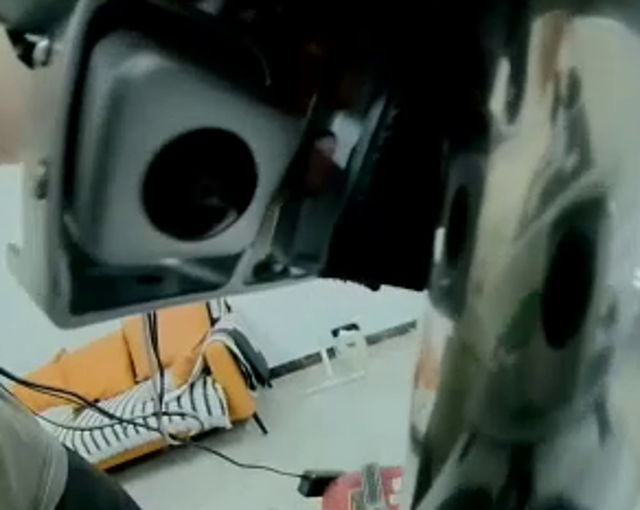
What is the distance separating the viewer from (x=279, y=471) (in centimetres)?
119.7

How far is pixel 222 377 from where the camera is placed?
150.7cm

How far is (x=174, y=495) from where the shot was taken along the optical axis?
4.103 ft

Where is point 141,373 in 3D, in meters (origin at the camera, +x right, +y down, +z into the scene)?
(-1.012, 0.573, 1.788)

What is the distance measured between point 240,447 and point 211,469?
0.553ft

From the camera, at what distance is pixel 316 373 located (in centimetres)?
203.5

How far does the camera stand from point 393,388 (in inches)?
61.57

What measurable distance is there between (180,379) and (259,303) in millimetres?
784

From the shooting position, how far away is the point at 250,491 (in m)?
1.131

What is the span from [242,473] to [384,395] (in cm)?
75.9

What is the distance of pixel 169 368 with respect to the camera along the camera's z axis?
60.83 inches

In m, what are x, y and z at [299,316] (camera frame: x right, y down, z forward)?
(-0.143, 0.389, 2.220)

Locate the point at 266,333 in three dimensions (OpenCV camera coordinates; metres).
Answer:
(-0.359, 0.491, 2.199)

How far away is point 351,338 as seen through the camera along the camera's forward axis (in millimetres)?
2013

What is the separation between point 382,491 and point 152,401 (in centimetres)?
136.0

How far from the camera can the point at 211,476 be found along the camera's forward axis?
1314 millimetres
